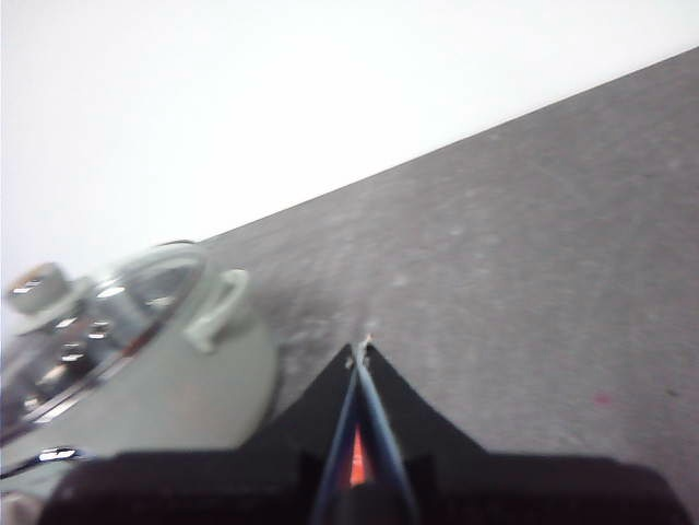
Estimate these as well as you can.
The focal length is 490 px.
| fingertip-to-pot located at 165,383 lateral offset (inches; positive means left) | +5.1 |
| the pot located at 165,383 depth (inches) | 13.3 |
| Aim at the pot located at 165,383 image vertical direction | down |
